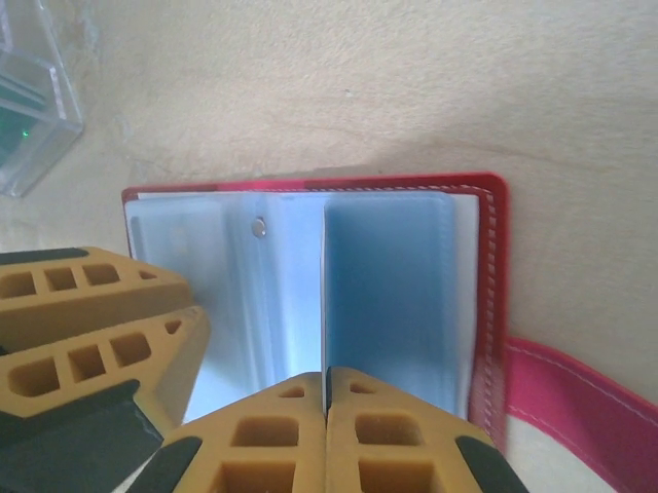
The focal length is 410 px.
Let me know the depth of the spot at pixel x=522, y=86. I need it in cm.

9.0

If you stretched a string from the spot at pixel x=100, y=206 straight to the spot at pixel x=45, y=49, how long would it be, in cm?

7.9

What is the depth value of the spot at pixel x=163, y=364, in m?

0.116

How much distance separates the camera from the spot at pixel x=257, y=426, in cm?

7.2

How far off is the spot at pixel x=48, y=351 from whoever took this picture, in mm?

107

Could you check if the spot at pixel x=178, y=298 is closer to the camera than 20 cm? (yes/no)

Yes.

